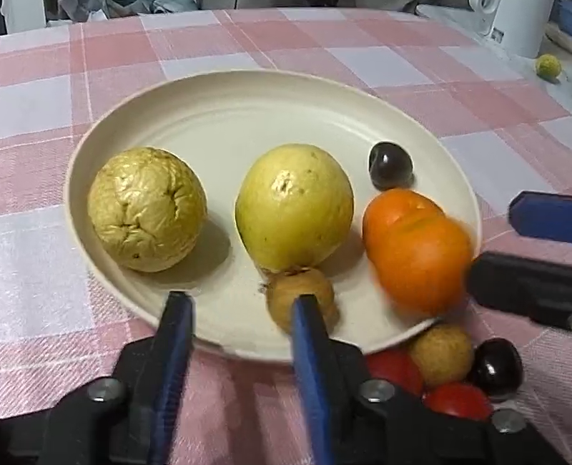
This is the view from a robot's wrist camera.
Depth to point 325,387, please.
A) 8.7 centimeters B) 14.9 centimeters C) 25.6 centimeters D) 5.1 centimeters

A

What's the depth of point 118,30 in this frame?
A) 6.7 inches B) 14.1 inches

B

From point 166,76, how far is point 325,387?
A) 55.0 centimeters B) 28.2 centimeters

B

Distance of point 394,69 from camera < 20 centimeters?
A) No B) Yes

A

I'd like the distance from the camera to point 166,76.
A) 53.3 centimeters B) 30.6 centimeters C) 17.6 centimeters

B

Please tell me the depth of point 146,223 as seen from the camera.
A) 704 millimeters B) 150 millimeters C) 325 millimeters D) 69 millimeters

B

